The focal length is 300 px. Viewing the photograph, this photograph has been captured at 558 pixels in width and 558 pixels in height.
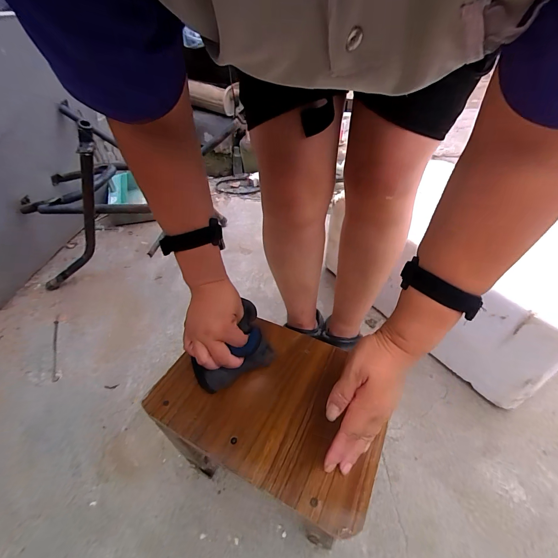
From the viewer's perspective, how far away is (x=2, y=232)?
0.852 m

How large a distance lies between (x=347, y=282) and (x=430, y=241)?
32.1 centimetres

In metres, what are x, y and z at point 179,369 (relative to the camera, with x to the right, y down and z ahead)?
(-0.146, 0.132, 0.438)

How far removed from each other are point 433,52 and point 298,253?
0.378 metres

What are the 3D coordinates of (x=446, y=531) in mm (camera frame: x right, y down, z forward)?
(276, 414, 493)

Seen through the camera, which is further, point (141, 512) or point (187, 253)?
point (141, 512)

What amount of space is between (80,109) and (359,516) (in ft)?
3.909

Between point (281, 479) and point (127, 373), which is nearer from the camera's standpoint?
point (281, 479)

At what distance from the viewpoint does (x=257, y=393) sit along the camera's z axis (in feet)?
1.333

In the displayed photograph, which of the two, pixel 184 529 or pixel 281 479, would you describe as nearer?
pixel 281 479

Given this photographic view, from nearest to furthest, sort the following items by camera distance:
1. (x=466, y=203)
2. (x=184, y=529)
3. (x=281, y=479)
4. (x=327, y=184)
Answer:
(x=466, y=203) < (x=281, y=479) < (x=327, y=184) < (x=184, y=529)

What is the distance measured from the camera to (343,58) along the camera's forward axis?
0.189 meters

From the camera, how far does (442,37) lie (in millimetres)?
173

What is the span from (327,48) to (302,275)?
1.402 ft

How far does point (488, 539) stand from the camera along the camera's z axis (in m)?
0.479

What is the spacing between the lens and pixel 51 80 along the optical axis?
0.833 metres

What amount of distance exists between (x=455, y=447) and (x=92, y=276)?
3.635 feet

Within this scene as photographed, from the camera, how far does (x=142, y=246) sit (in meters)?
1.090

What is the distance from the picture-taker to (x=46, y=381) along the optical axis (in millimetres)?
725

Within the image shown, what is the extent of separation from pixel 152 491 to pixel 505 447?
0.681m

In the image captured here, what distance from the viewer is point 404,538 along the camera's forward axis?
491 millimetres

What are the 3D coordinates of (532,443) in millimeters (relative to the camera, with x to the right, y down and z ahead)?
(497, 322, 587)

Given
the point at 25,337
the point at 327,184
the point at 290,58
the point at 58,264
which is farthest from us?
the point at 58,264
